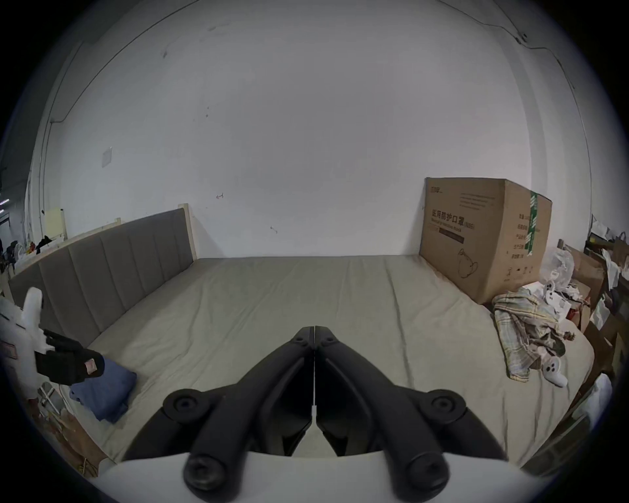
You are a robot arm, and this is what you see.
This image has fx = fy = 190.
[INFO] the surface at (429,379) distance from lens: 31 centimeters
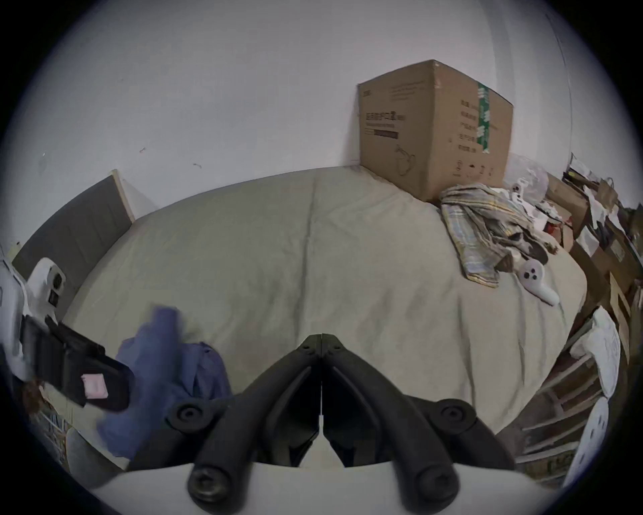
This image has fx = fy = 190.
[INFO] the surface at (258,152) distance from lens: 88 centimeters
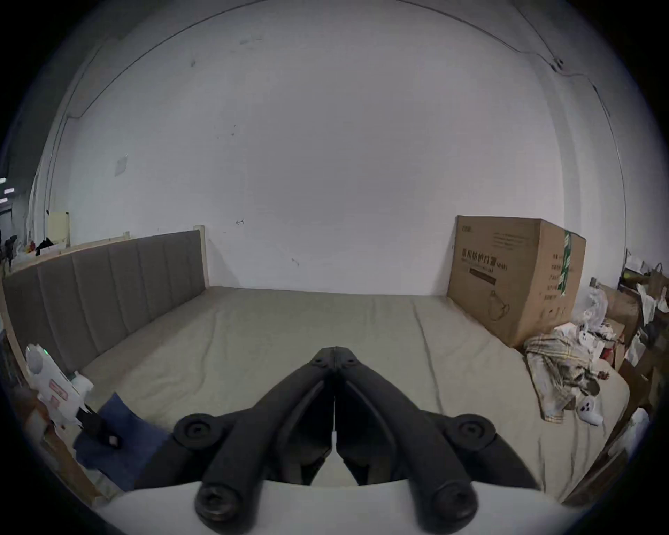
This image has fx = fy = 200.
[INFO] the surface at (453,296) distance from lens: 103 centimeters
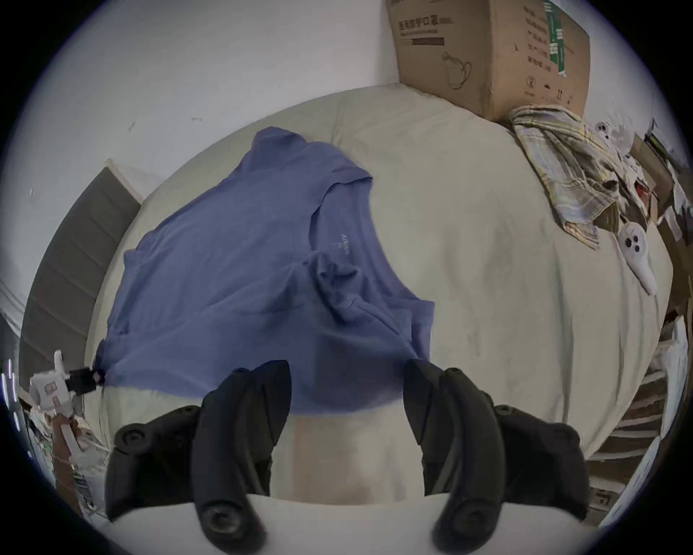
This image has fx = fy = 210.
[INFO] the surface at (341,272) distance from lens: 18 centimeters
